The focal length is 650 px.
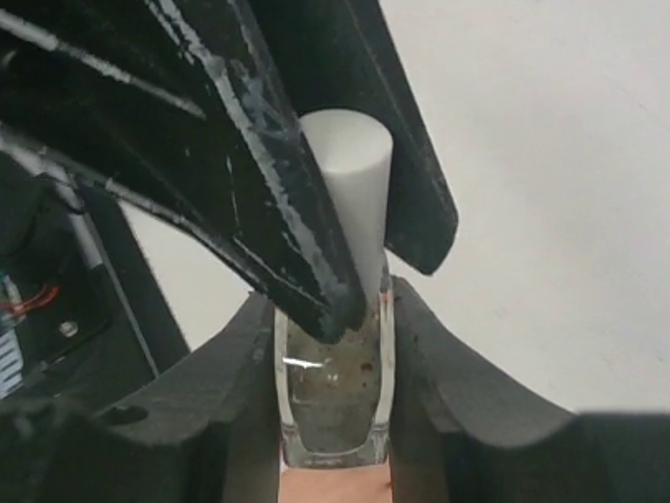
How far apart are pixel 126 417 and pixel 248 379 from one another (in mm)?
21

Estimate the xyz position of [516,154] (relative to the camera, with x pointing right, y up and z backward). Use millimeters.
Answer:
(161, 86, -564)

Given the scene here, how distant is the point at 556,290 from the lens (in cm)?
50.6

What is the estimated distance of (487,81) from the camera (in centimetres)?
60.3

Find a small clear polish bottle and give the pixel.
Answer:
(333,407)

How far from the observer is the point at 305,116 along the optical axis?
0.10m

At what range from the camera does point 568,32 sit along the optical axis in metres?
0.61

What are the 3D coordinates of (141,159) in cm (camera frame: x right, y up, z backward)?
(-3.2, 1.5, -10.6)

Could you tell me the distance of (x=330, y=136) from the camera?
9.4cm

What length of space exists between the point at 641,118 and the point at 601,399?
0.25 m

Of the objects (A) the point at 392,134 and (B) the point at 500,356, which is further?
(B) the point at 500,356

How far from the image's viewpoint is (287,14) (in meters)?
0.09

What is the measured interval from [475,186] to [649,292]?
0.16 m

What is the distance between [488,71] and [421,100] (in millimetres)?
70

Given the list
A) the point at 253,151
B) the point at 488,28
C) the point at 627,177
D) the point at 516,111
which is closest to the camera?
the point at 253,151

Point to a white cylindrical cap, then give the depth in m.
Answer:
(353, 182), 0.092 m

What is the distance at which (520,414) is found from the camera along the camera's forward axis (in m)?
0.07

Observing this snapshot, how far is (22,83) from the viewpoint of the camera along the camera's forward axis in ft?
0.35

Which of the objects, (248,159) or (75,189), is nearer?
(248,159)
